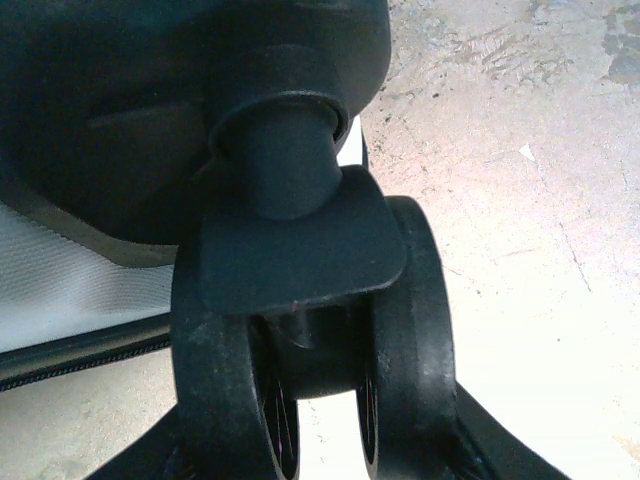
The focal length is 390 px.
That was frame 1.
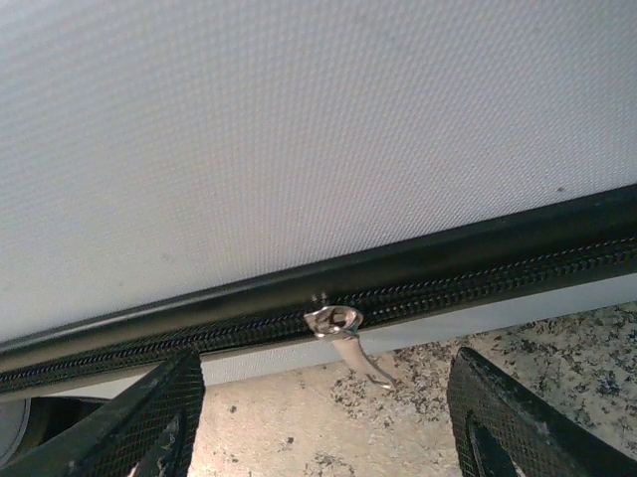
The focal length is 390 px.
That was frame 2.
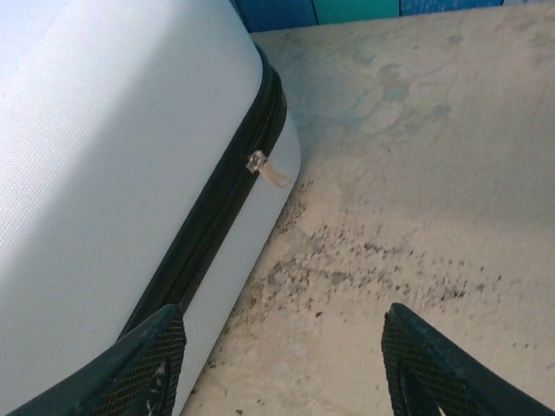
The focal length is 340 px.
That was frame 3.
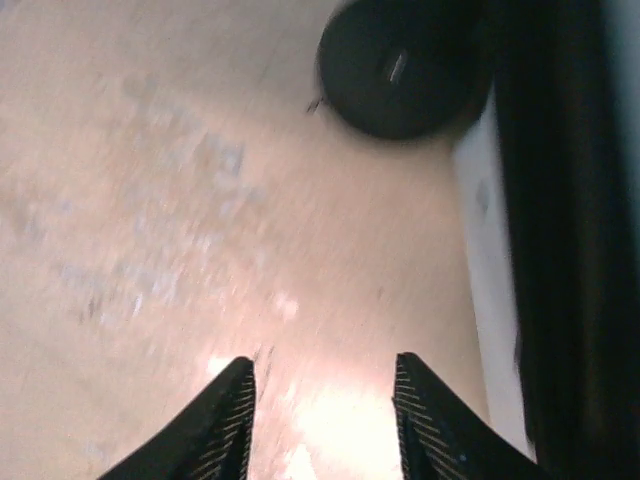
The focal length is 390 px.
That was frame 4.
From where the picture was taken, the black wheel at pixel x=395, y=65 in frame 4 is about 7 inches away.
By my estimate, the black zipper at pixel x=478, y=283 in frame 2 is 5 inches from the camera.
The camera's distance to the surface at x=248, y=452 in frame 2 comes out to 8 inches.
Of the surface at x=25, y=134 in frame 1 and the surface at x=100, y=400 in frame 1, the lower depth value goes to the surface at x=25, y=134 in frame 1.
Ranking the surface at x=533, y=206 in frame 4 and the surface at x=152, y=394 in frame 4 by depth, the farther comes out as the surface at x=152, y=394 in frame 4.
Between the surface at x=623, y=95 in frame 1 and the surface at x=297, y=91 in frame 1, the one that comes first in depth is the surface at x=297, y=91 in frame 1.
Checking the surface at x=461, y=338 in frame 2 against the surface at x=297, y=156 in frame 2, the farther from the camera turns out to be the surface at x=461, y=338 in frame 2.
